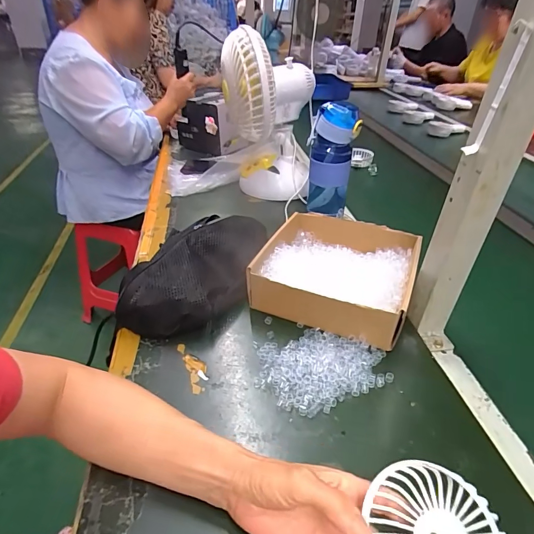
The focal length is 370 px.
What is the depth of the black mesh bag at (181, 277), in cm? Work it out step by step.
Edge pixels: (115, 317), (266, 236)
Actual size ≈ 26.0 cm
Apparent size = √((266 − 115)² + (317 − 236)²) = 171 px
Distance = focal length × actual size / apparent size = 370 × 26.0 / 171 = 56.3 cm
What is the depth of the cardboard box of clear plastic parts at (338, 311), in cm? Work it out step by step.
Edge pixels: (251, 261), (408, 307)
Actual size ≈ 25.0 cm
Apparent size = √((408 − 251)² + (307 − 261)²) = 164 px
Distance = focal length × actual size / apparent size = 370 × 25.0 / 164 = 56.4 cm
